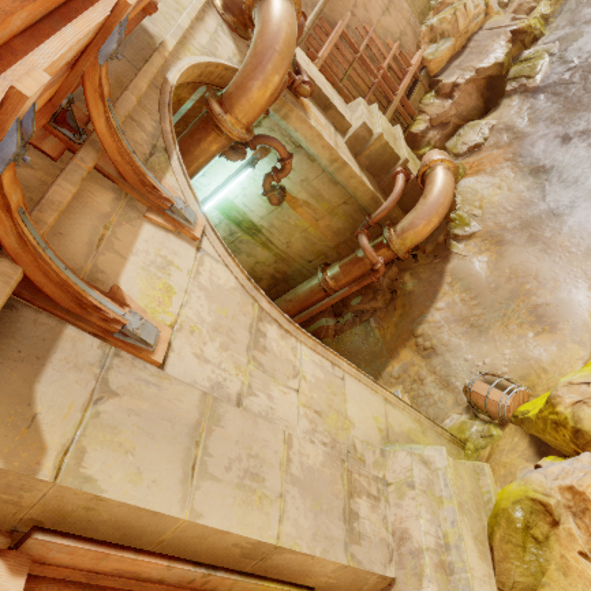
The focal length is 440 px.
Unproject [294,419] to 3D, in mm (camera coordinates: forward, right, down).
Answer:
(3307, 1, 940)

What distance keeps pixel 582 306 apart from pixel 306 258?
482 cm

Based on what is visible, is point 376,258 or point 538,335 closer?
point 538,335

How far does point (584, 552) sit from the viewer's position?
3045 mm

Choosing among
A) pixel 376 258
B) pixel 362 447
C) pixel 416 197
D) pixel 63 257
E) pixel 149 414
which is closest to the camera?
pixel 149 414

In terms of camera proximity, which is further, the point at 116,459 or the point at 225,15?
the point at 225,15

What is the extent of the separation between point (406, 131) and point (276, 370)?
798cm

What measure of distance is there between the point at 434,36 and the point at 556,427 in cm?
934

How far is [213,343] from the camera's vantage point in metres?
3.07

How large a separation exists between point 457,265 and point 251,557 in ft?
20.6

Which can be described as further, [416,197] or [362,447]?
[416,197]

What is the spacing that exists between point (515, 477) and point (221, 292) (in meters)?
3.59

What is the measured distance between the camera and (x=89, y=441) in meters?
1.97

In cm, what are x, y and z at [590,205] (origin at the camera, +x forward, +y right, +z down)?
(685, 487, -148)

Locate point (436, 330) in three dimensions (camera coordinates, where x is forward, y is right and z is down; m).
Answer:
(7.15, 2.37, 0.60)

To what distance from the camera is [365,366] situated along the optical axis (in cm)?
796

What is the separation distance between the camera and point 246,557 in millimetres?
2417

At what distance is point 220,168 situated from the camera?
7.21 m

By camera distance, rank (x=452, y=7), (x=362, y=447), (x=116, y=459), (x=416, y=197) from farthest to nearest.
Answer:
(x=452, y=7) > (x=416, y=197) > (x=362, y=447) > (x=116, y=459)

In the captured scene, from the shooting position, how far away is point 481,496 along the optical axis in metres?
3.79

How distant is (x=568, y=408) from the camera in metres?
4.14

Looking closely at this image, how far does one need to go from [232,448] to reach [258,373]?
2.66 feet

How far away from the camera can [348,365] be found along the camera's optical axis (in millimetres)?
4197
